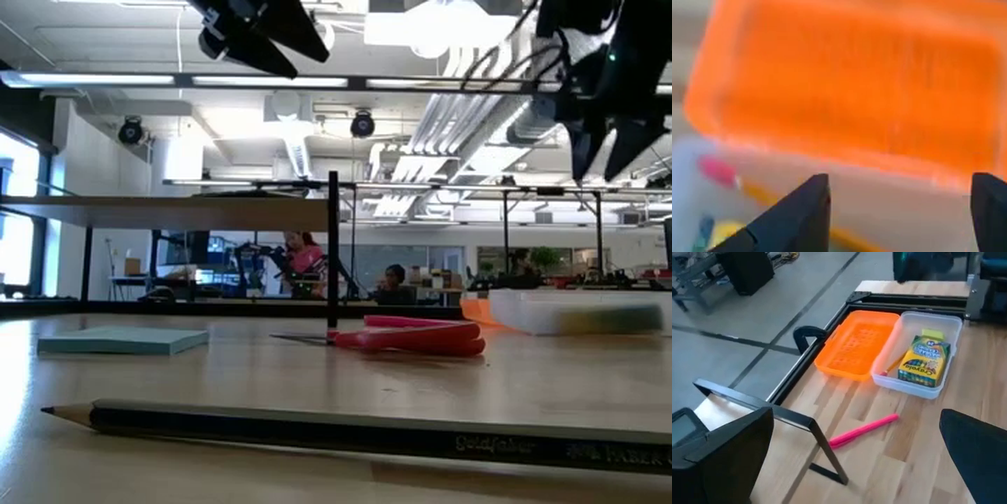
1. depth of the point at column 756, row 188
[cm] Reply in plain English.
Its depth is about 28.4cm.
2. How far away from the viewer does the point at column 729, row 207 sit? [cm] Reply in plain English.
It's roughly 28.3cm from the lens.
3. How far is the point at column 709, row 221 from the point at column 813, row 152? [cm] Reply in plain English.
It's about 8.2cm.
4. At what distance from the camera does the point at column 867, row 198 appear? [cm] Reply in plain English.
28.7cm from the camera.
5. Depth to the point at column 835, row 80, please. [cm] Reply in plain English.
It's about 30.7cm away.
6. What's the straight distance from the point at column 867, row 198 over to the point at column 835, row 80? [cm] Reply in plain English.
About 8.8cm apart.
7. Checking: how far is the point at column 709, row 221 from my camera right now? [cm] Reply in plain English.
The camera is 28.0cm from the point at column 709, row 221.
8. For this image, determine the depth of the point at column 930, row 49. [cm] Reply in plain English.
Roughly 31.6cm.
